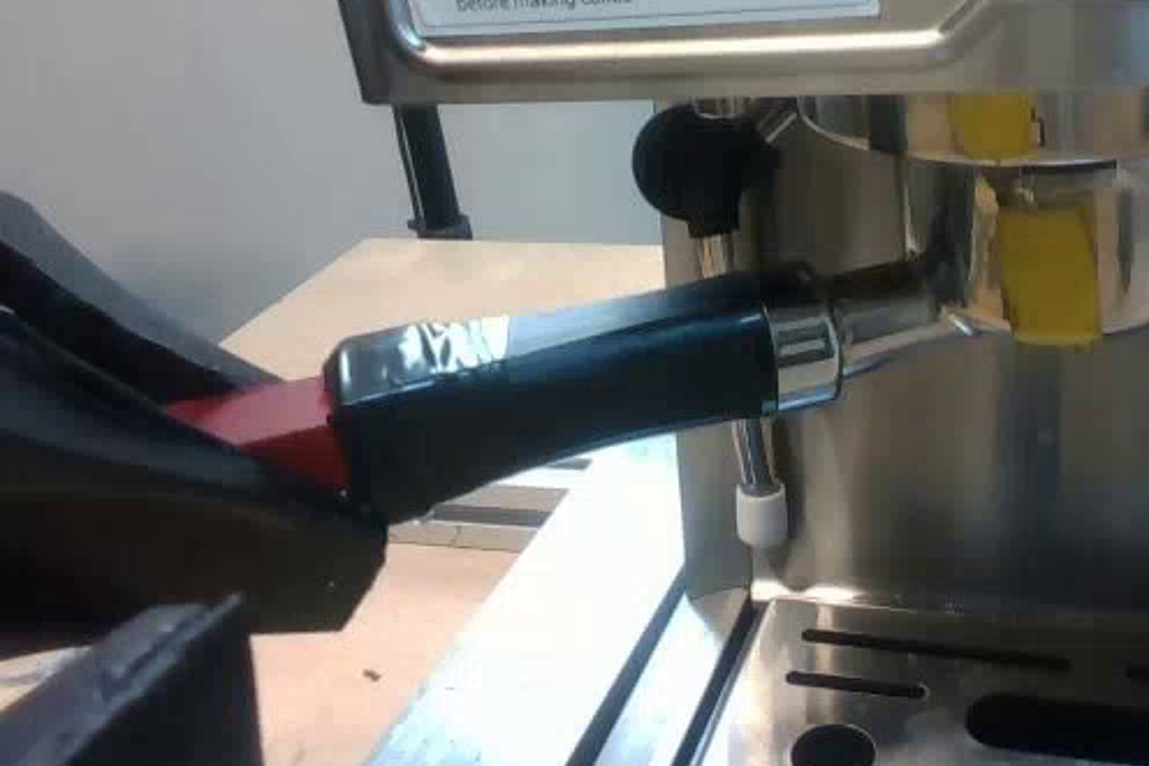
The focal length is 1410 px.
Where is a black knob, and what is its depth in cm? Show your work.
Position in the image: (696, 167)
Edge pixels: (639, 132), (741, 191)
Span in pixels = √((741 − 639)² + (191 − 132)²) = 118 px
Physical span ≈ 2.7 cm
Distance from the camera = focal length × physical span / span in pixels = 1410 × 2.7 / 118 = 32.3 cm
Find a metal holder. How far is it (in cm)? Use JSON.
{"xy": [1089, 262], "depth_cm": 23.8}
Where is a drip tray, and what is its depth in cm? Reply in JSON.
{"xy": [1043, 746], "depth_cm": 31.6}
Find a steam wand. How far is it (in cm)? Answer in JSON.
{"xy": [754, 457], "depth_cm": 35.2}
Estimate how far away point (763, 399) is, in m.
0.250
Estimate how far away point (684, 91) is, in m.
0.202
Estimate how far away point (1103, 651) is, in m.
0.341
